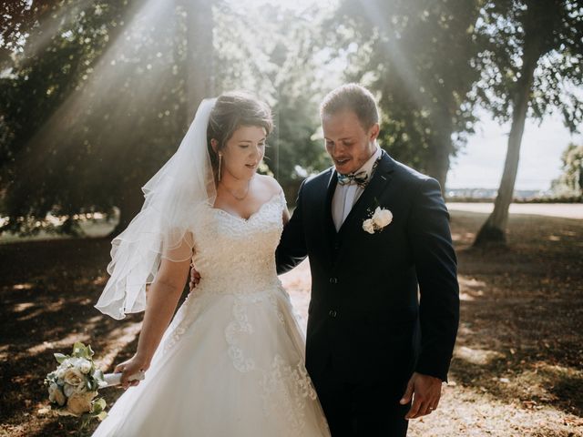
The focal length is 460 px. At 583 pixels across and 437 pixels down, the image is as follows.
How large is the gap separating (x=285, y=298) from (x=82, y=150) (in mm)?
10705

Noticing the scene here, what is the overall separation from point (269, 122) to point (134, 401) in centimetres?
190

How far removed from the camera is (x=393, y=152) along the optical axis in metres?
24.1

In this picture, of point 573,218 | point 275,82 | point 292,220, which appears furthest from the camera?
point 573,218

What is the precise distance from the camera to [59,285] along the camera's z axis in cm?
1001

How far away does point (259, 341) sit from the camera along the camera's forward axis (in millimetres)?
2861

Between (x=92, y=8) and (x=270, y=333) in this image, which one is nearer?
(x=270, y=333)

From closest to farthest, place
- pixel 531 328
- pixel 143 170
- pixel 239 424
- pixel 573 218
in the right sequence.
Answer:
pixel 239 424 < pixel 531 328 < pixel 143 170 < pixel 573 218

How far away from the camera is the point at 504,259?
13.2 m

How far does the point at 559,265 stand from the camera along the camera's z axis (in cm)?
1212

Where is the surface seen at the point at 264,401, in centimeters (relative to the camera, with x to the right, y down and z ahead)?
(-15, 105, 266)

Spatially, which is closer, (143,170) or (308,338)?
(308,338)

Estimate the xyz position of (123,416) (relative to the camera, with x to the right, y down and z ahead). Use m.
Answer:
(-0.96, 1.14, 2.67)

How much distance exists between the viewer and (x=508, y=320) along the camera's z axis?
767 cm

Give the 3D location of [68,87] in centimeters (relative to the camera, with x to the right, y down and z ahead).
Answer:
(-534, -314, 1116)

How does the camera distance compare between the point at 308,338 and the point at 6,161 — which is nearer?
the point at 308,338

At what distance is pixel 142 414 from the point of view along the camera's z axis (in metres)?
2.59

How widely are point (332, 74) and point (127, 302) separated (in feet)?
96.8

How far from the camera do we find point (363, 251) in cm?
263

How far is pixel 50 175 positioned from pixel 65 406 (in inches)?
440

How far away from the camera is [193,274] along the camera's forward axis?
316 cm

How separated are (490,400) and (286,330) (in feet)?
9.90

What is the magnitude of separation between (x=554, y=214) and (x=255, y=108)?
83.0 feet
